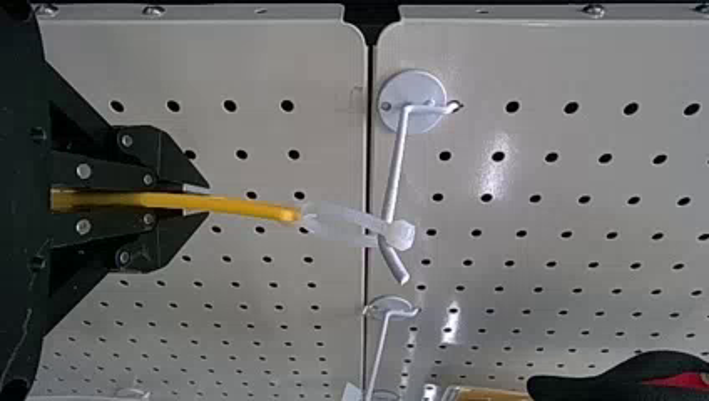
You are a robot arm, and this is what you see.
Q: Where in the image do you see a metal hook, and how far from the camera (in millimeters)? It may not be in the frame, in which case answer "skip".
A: (393, 176), 139 mm
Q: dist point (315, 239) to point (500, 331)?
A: About 184 mm
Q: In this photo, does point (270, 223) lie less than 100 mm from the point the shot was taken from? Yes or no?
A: No
